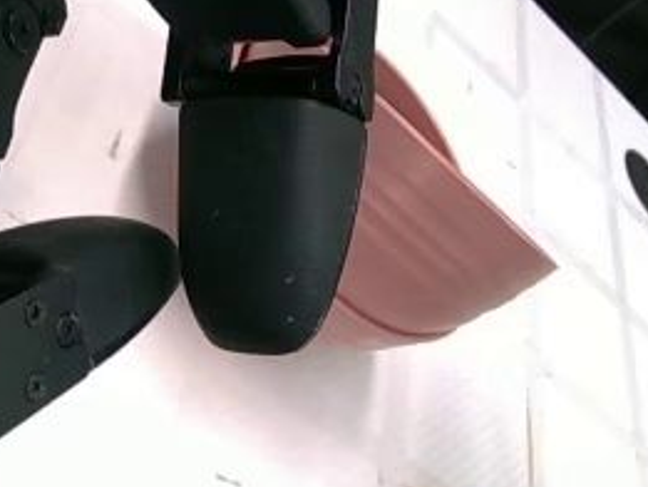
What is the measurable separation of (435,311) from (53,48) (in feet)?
0.477

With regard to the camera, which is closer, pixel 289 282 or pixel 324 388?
pixel 289 282

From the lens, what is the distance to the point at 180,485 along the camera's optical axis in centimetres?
28.3

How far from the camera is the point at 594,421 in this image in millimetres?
489

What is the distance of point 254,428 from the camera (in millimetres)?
314

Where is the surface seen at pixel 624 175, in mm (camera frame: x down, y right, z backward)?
(-46, 195, -657)

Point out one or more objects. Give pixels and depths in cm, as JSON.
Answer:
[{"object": "single bowl", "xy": [438, 244], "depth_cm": 26.7}]

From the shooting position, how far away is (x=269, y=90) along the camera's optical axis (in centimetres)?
13.5

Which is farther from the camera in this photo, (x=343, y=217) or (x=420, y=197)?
(x=420, y=197)

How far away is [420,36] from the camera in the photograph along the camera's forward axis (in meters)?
0.515

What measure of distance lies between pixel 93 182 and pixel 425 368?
16.2cm

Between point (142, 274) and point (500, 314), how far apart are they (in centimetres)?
34.8

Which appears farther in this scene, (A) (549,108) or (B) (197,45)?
(A) (549,108)

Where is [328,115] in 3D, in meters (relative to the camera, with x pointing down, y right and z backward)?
(-0.018, 0.001, -0.133)

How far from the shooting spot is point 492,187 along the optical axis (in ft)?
1.662

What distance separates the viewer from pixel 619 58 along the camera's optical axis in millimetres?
980

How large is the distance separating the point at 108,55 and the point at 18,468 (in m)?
0.143

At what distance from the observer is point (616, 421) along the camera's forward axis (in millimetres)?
507
